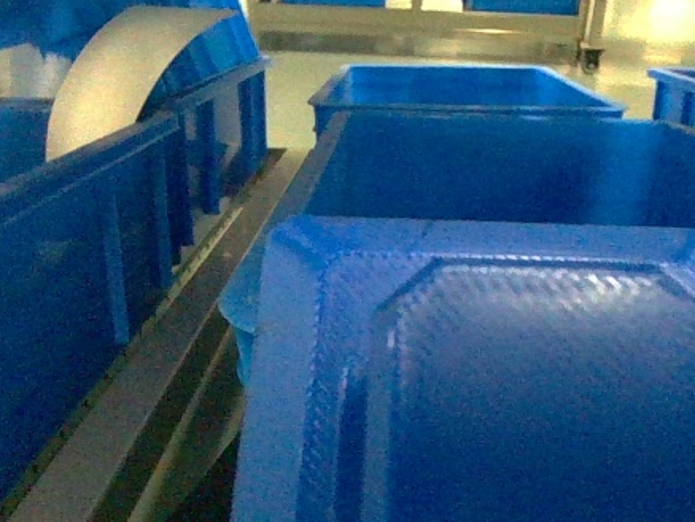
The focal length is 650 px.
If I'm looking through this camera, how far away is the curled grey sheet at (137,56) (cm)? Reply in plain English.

It's about 54.2 cm away.

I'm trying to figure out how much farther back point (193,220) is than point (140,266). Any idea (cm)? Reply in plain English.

Point (193,220) is farther by 19.1 cm.

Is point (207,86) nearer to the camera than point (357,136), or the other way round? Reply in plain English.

point (357,136)

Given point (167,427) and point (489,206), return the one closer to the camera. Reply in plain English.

Point (167,427), by the look of it.

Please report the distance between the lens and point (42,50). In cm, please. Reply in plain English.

61.3 cm from the camera.

